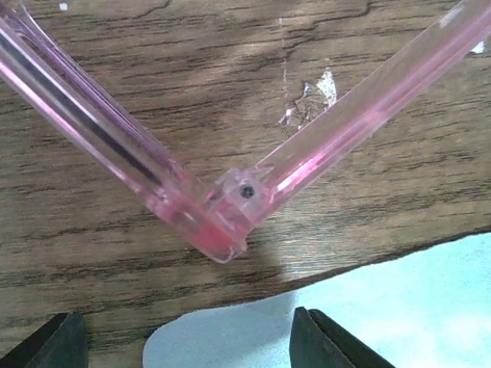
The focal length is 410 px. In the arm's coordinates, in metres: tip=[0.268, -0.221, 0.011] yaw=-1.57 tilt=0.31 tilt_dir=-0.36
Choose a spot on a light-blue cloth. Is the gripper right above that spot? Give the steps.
Light-blue cloth: at (434, 310)
Spot straight below the gripper: (187, 325)
Offset right in the image: about 0.065 m
Offset up in the image: about -0.001 m
Image right, in the arm's axes = (cos(yaw), sin(yaw)) = (cos(-1.57), sin(-1.57)) = (0.001, -1.000)
Image up, in the arm's axes = (-sin(yaw), cos(yaw)) = (1.000, 0.001)
Move = offset right * image right + offset up * image up = 0.065 * (0.001, -1.000) + (-0.001) * (1.000, 0.001) = (-0.001, -0.065) m
Target = tip + move = (0.268, -0.221) + (-0.001, -0.065) = (0.267, -0.286) m
Distance to move = sqrt((-0.001)^2 + (-0.065)^2) = 0.065 m
Lined up (within 0.02 m)? 0.065 >= 0.02, so no
